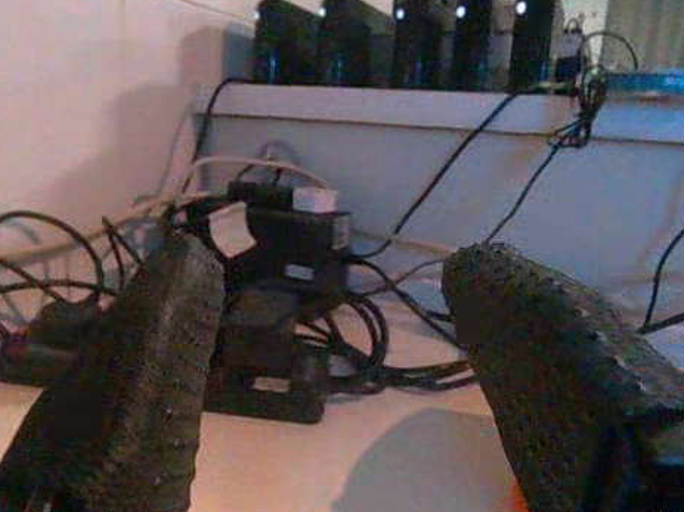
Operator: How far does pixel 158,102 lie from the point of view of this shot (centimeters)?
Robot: 67.7cm
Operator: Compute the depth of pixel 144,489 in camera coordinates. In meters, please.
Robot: 0.065m
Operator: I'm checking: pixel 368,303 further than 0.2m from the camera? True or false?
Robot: True
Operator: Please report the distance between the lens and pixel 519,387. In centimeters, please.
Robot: 8.4cm
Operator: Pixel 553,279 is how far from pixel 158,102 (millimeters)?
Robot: 667mm
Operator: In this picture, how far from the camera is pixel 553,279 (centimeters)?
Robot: 8.5cm
